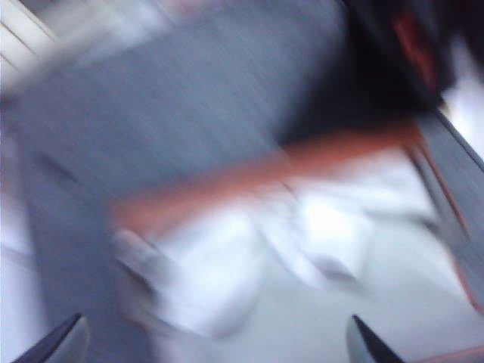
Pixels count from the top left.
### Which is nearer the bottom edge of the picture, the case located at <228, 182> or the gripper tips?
the gripper tips

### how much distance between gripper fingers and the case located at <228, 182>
8.7 centimeters

